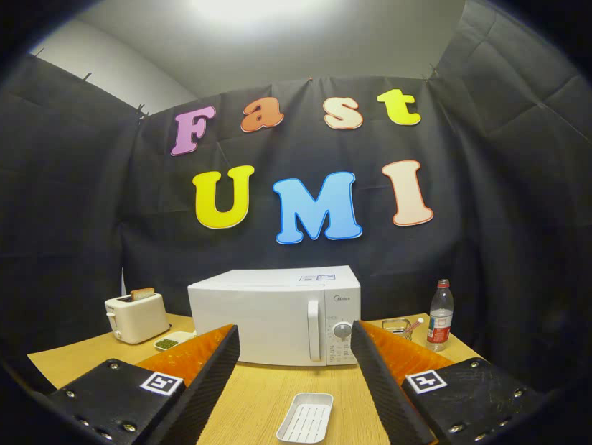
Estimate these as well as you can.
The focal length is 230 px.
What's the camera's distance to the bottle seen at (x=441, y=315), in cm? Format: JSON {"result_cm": 43.2}
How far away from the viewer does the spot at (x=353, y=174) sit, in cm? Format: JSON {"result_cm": 92.5}
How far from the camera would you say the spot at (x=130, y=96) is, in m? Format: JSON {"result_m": 1.369}
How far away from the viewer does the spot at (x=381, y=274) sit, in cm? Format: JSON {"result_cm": 79.2}
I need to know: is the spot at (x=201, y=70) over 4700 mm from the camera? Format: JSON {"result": false}
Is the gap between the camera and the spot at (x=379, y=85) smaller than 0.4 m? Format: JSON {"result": false}
